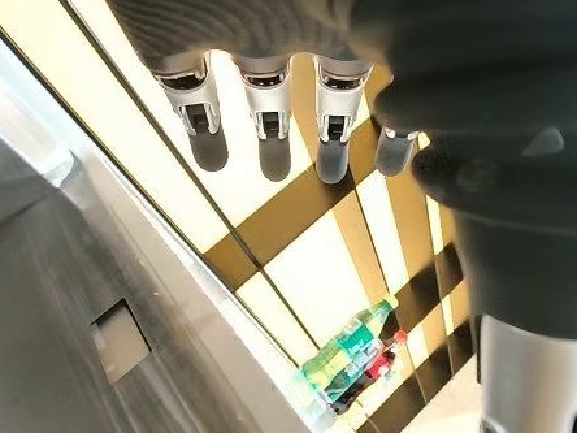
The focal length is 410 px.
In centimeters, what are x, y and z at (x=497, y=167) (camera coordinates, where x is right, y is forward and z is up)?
(3.2, 6.4, 0.8)

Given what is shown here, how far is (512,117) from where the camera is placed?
5.8cm

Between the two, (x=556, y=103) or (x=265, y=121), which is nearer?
(x=556, y=103)

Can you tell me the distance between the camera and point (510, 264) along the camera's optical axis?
0.069 meters

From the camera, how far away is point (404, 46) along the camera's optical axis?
0.062 meters

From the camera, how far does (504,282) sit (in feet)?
0.236

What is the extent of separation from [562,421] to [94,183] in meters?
0.366

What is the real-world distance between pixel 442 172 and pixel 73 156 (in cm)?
40.8

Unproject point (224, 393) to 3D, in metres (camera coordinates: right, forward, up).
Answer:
(-0.029, 0.178, -0.080)

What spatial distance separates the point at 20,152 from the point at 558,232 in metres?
0.415

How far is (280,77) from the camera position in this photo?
136mm

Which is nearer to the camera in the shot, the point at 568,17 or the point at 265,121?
the point at 568,17

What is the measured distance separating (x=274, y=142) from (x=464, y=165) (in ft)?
0.366

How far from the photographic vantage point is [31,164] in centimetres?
37.5

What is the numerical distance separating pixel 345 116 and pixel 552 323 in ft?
0.361

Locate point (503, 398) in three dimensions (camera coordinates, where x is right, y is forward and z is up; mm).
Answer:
(47, 85, -40)

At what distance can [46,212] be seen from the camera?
36.2 cm

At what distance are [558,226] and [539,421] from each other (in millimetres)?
49

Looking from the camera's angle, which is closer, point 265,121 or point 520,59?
point 520,59

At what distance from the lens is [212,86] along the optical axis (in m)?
0.136

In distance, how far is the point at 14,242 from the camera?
1.125 feet
